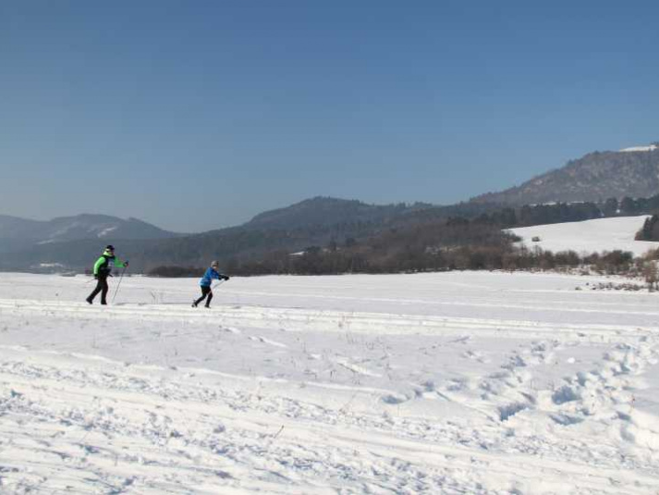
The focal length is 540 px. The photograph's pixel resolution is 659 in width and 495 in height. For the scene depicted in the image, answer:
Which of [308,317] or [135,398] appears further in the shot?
[308,317]

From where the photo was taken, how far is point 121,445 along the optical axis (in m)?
6.25

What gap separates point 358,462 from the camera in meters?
5.86

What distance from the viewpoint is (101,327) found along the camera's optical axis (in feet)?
45.5

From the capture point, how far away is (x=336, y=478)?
5.46 meters

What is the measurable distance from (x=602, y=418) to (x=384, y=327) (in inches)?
320

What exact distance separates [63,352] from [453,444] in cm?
793

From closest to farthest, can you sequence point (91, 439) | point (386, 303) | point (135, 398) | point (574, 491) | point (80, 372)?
point (574, 491) < point (91, 439) < point (135, 398) < point (80, 372) < point (386, 303)

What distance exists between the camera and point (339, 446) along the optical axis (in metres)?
6.26

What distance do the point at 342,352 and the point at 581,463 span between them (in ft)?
19.2

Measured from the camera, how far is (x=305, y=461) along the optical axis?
5887 millimetres

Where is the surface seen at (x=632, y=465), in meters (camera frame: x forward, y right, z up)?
(5.75, 3.25, -2.34)

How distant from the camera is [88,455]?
19.5ft

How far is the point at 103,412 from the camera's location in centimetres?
744

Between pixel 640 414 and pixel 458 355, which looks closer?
pixel 640 414

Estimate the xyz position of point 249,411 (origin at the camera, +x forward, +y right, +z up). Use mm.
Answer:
(7321, -1085, -2211)

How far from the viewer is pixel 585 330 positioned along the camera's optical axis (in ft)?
48.0

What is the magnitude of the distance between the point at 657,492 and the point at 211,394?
5696 millimetres

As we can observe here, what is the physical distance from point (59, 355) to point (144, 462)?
5.51 meters

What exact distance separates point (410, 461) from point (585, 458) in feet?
6.38

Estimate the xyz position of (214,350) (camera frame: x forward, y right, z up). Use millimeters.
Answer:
(11207, -2366, -2122)

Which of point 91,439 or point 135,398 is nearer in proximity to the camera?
point 91,439

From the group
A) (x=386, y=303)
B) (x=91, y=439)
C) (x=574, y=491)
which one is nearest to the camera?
(x=574, y=491)
